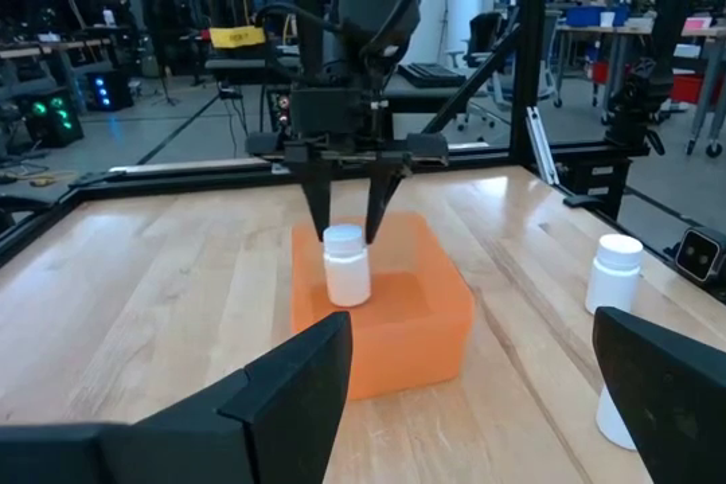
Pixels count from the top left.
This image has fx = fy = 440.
quick check: the white pill bottle at (347, 265) left or right of the tool tip

To grasp the white pill bottle at (347, 265), the jaws have to slide left.

For this image, determine the depth of the white pill bottle at (347, 265). Report lengths in millimeters.

The depth of the white pill bottle at (347, 265) is 384 mm.

